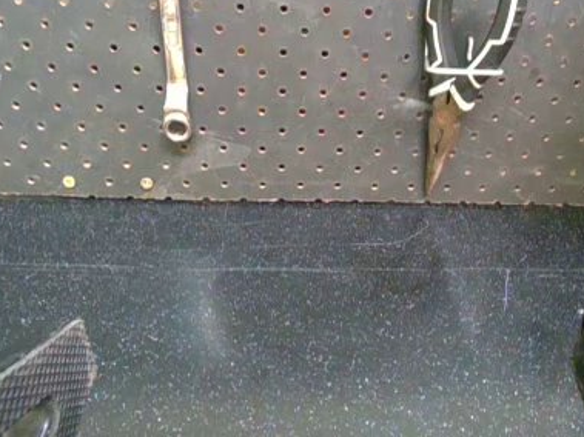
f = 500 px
(1) Which way to the wrench @ column 164, row 13 from the tool tip, left or right?
Solution: Left.
(2) how far ahead along the gripper direction is the wrench @ column 164, row 13
Solution: 0.223 m.
